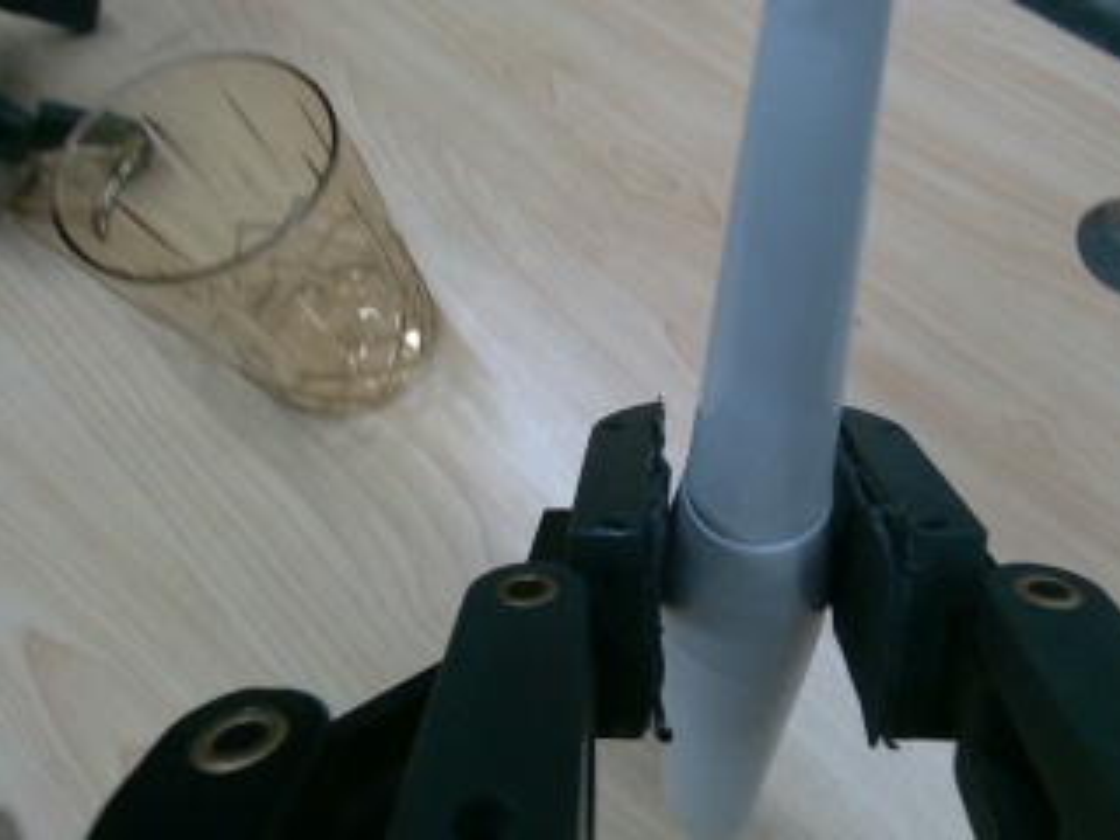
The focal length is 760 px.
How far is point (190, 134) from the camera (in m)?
0.23
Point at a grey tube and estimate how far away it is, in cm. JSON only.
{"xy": [775, 351], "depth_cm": 7.9}
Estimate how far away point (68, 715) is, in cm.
24.3
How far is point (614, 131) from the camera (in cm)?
33.4
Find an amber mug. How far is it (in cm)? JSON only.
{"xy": [243, 225], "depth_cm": 26.8}
